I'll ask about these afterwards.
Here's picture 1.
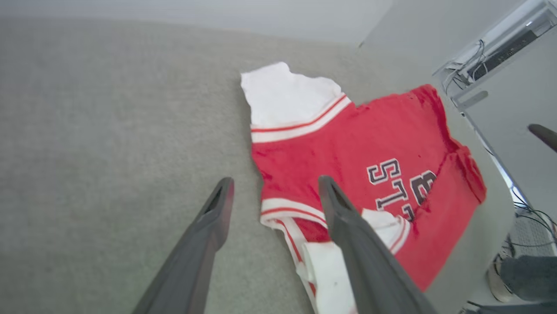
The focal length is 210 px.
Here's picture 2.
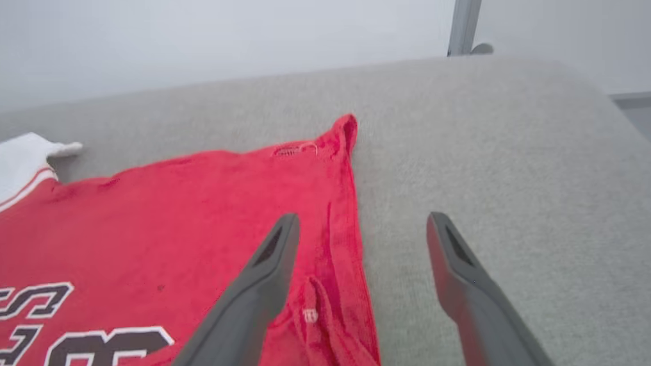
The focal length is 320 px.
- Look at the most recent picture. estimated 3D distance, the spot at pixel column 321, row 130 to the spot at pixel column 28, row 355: 263 millimeters
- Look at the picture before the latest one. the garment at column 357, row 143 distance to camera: 285 millimeters
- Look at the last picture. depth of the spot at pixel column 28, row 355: 212 millimeters
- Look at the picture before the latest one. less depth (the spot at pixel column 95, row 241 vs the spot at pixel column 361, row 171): the spot at pixel column 95, row 241
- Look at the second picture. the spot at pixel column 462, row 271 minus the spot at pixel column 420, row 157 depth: -195 millimeters
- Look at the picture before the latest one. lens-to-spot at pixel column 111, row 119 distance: 197 millimeters
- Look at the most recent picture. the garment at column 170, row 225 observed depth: 258 millimeters
